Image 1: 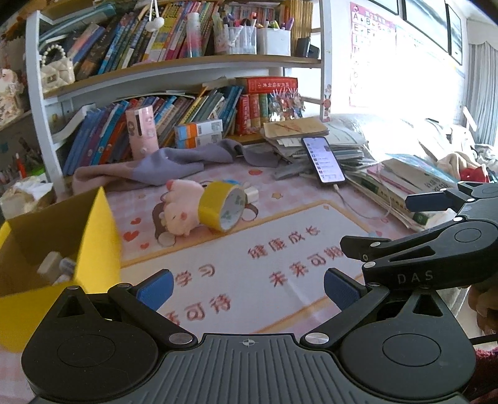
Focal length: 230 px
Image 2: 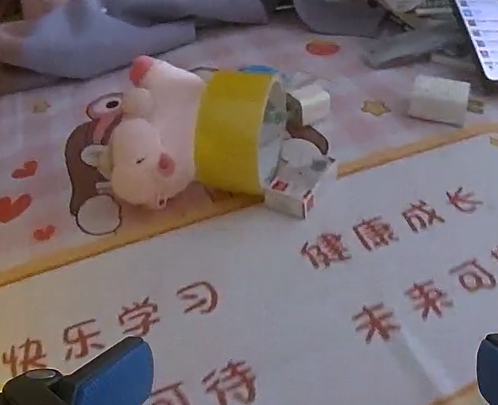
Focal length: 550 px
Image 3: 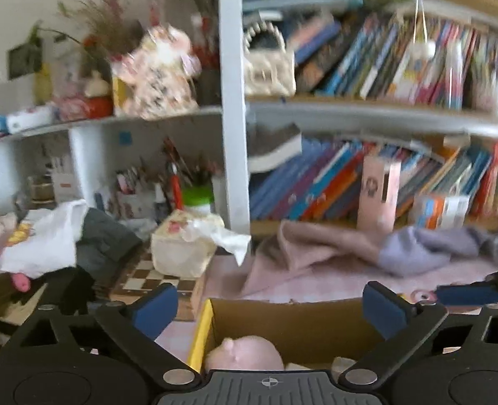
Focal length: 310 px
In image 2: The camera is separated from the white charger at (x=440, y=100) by 17.2 in.
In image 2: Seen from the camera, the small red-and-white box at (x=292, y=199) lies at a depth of 14.3 in.
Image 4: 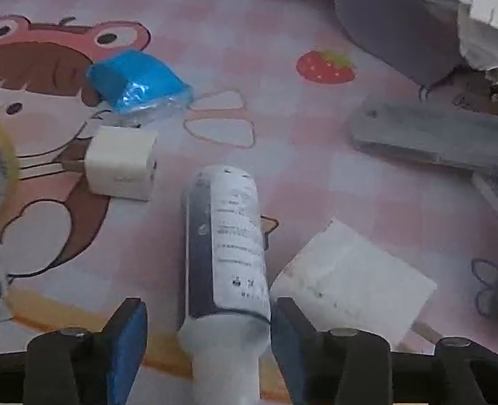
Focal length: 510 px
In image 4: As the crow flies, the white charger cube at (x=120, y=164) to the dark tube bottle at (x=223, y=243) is 2.6 in.
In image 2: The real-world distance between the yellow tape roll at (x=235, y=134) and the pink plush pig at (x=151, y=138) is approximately 2.3 in.
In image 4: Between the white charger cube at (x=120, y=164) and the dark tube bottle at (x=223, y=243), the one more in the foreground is the dark tube bottle.
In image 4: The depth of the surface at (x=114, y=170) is 8.6 in.
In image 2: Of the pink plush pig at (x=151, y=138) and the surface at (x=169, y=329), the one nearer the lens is the surface at (x=169, y=329).
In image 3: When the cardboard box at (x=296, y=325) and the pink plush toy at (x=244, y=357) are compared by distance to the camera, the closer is the pink plush toy.
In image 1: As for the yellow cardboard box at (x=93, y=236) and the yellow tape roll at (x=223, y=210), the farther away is the yellow tape roll.
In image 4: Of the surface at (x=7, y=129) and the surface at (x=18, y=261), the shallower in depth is the surface at (x=18, y=261).
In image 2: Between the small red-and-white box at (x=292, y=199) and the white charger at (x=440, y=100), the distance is 6.8 in.
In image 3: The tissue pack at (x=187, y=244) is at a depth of 18.8 in.
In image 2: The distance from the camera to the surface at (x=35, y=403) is 3.4 in.
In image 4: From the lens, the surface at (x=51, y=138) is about 10.2 in away.
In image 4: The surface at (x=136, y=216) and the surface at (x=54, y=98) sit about 4.2 in from each other.
